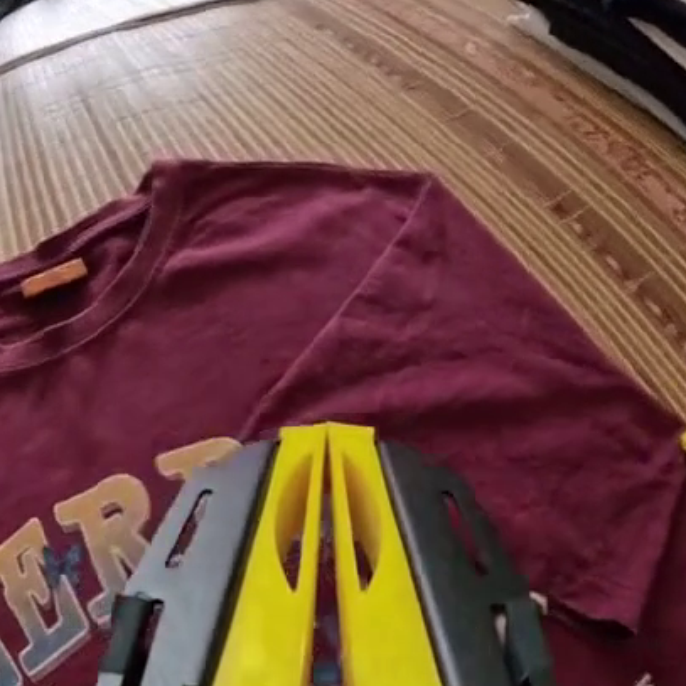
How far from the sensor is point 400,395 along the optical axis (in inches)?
10.71

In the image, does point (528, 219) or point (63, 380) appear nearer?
point (63, 380)

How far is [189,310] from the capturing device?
11.73 inches

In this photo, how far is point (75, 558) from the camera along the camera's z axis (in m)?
0.204

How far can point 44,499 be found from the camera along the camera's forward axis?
0.719 feet

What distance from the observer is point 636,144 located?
0.420 metres

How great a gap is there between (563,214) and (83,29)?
68.7 cm

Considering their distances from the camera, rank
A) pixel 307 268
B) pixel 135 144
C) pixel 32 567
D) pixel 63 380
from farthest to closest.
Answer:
pixel 135 144, pixel 307 268, pixel 63 380, pixel 32 567

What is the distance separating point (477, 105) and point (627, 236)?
0.204m

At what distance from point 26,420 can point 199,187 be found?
211mm

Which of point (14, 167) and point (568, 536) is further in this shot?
point (14, 167)

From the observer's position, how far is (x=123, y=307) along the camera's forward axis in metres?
0.292

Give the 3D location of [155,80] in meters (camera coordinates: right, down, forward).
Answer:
(-0.199, -0.297, 0.466)

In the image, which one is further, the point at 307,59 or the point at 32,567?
the point at 307,59

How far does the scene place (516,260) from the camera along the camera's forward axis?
1.099 ft

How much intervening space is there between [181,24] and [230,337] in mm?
536

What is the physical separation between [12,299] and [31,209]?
104 mm

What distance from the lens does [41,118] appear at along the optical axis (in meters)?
0.423

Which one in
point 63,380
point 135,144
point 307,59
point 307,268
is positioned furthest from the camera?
point 307,59

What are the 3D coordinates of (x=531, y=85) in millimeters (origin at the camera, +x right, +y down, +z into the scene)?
(205, -288, 467)

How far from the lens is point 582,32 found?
0.477m

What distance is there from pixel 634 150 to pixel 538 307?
25.4 cm

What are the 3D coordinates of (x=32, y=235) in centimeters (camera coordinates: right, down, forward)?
(-24.4, -9.5, 32.9)
